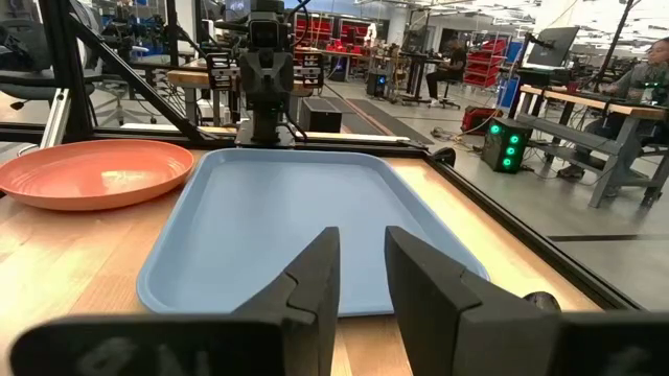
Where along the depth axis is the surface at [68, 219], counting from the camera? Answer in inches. The scene depth at the surface at [68, 219] is 16.3 in.
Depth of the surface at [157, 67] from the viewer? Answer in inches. Measured from the camera, the surface at [157, 67] is 84.9 in away.
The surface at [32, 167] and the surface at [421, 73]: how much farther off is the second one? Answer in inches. The depth gap between the surface at [32, 167] and the farther surface at [421, 73] is 188.7 in.
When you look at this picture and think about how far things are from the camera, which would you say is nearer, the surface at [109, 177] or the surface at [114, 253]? Looking at the surface at [109, 177] and the surface at [114, 253], the camera sits closer to the surface at [114, 253].
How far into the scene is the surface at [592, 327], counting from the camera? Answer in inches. The surface at [592, 327] sits 1.4 in from the camera.
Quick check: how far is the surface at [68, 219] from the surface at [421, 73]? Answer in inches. The estimated distance from the surface at [421, 73] to the surface at [68, 219] is 215.9 in.
